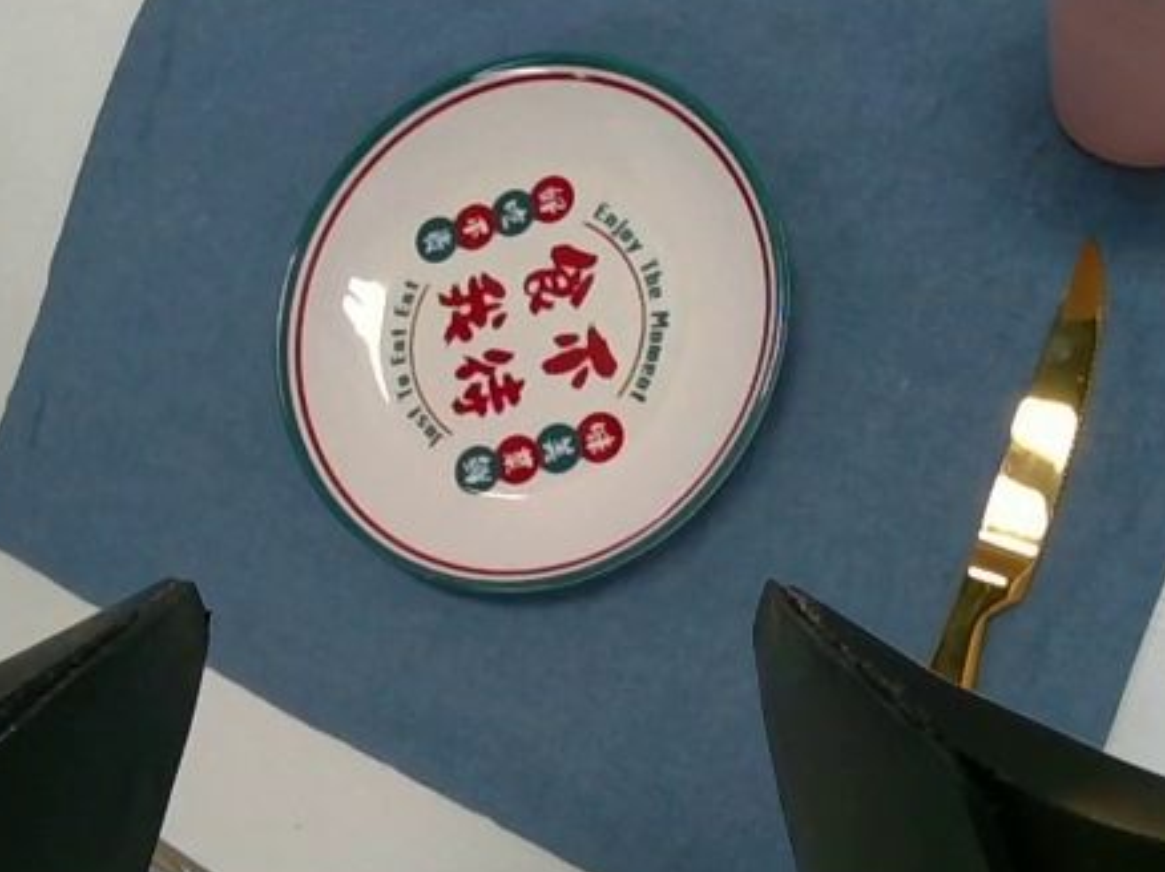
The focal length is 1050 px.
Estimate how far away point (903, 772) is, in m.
0.094
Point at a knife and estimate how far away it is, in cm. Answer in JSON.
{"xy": [1022, 477], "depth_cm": 32.5}
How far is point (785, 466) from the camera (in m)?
0.354
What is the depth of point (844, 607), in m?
0.342
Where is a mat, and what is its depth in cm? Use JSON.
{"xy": [203, 370], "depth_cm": 45.5}
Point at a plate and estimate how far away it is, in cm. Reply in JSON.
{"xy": [535, 323], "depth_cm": 39.4}
